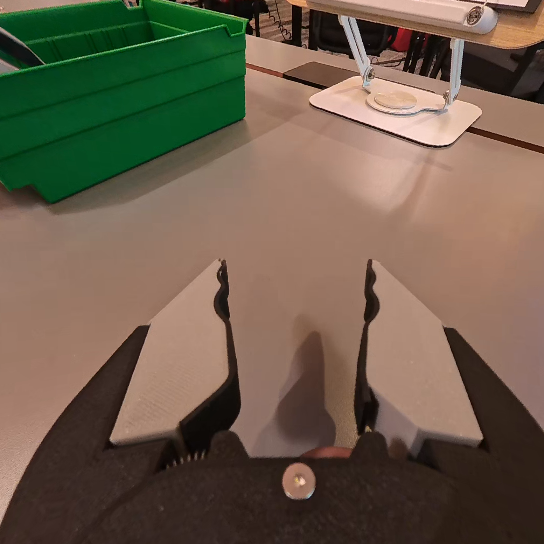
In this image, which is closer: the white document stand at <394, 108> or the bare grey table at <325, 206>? the bare grey table
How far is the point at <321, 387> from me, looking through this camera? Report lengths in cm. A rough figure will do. around 17 cm
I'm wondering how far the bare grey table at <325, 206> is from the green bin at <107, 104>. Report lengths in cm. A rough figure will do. around 22 cm
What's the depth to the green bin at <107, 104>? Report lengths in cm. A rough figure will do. around 29 cm
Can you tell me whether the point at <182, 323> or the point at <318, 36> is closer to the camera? the point at <182, 323>
